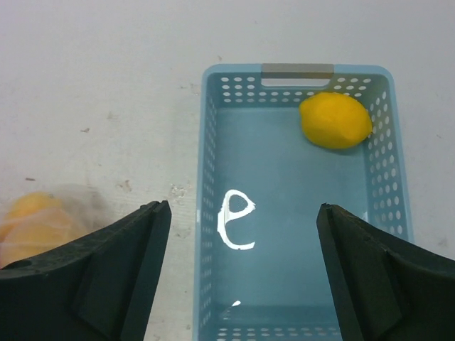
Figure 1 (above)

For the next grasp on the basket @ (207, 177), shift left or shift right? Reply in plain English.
Pretty sure it's left.
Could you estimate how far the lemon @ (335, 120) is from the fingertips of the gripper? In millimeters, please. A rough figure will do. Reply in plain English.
231 millimeters in a straight line.
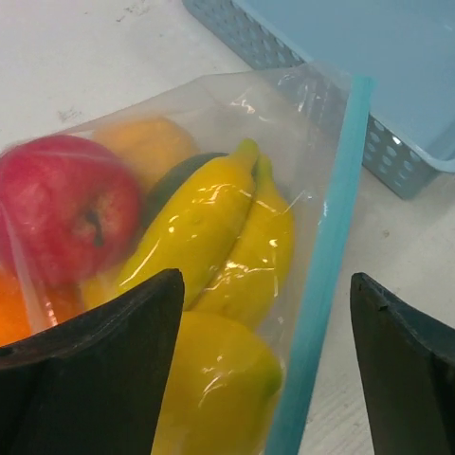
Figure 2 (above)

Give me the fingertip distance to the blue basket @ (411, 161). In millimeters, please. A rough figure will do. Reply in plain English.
I estimate 156 millimeters.
